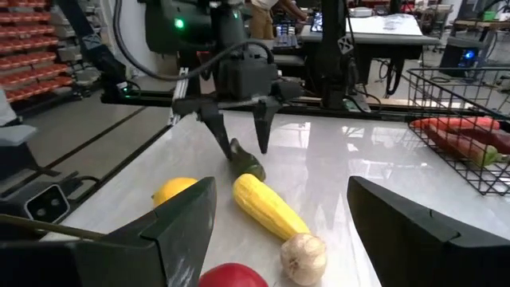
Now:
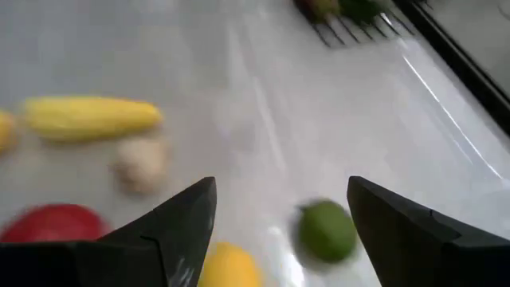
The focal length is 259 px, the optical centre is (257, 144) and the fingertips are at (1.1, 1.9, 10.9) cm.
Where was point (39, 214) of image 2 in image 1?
[228, 269]
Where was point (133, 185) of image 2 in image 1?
[298, 277]
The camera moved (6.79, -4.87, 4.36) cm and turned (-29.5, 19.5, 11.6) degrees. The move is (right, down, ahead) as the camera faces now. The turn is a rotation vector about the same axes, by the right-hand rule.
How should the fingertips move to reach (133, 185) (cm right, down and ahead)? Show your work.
In image 1: (298, 277)
Lens distortion: small
With the camera's turn undone = (298, 277) rotated by (29.5, -19.5, -11.6) degrees = (218, 132)
Parallax in x = 218 − 133 = 85 px
Pixels from centre = 218 − 257 = -39 px
Depth = (focal length × move right − pixels from centre × move ahead) ÷ parallax = (259 × 6.79 − (-39) × 4.36) ÷ 85 = (1758.61 − (-170.04)) ÷ 85 = 1928.65 ÷ 85 = 22.7 cm
Right of the camera = (x − centre x) × depth ÷ focal length = (133 − 257) × 22.7 ÷ 259 = -10.9 cm
Down from the camera = (y − centre y) × depth ÷ focal length = (185 − 144) × 22.7 ÷ 259 = 3.6 cm
Offset = (right, down, depth) − fingertips = (-10.9, 3.6, 22.7) − (1.1, 1.9, 10.9) = (-12.0, 1.7, 11.8) cm
Is that point where the fingertips would close? no
